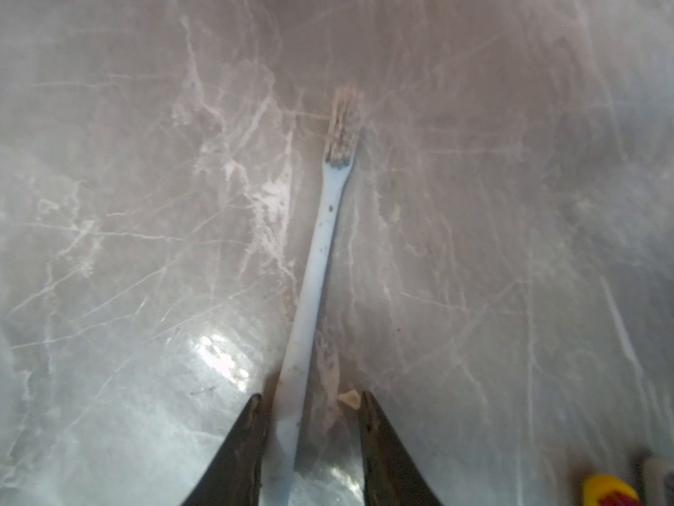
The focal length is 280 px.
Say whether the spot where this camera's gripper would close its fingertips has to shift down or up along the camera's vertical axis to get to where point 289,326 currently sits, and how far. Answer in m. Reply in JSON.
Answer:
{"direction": "up", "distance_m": 0.025}

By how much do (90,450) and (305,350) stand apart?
0.281 ft

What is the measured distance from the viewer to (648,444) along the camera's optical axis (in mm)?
102

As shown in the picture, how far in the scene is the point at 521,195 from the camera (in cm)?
10.0

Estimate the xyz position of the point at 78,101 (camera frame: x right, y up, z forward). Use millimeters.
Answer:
(-94, 51, 94)

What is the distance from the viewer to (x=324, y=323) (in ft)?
0.322

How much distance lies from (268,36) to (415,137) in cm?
6.1

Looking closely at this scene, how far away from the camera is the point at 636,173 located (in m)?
0.101

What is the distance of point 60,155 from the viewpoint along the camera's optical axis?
94mm

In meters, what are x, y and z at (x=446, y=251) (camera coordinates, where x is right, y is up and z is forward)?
(0.037, 0.001, 0.099)

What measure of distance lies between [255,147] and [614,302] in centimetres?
12.9

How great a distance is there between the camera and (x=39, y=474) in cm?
9.5

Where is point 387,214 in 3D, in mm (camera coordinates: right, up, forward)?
(17, 12, 98)

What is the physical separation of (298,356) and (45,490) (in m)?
0.105

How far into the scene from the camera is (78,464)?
0.096m

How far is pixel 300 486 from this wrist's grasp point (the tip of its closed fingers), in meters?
0.027

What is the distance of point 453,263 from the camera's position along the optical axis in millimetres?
100

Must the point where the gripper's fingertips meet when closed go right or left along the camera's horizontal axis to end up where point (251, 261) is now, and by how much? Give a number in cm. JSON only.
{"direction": "left", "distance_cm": 2.2}

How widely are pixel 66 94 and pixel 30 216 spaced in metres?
0.044

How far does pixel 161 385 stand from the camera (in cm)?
9.7

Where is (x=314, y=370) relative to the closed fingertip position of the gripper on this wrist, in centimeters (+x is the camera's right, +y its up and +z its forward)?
(0.0, 1.1, 0.3)

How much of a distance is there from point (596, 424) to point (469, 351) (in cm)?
4.6
